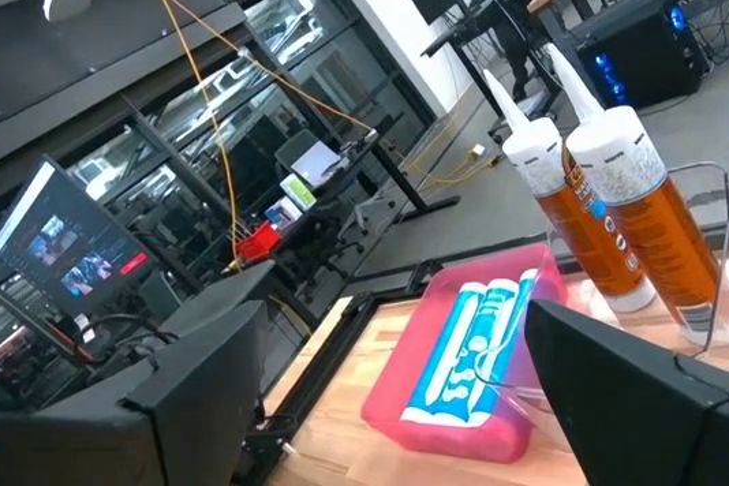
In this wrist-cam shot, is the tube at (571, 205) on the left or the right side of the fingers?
Right.
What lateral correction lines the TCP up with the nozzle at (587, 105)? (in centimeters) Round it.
Right by 15 cm.
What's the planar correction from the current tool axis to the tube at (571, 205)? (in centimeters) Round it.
Right by 18 cm / down by 6 cm.
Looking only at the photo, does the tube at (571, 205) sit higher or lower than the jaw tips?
Higher.
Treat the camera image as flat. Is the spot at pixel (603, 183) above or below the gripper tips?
Above.
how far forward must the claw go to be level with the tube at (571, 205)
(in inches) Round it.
12 in.
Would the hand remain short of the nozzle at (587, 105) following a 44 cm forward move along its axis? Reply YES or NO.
NO.
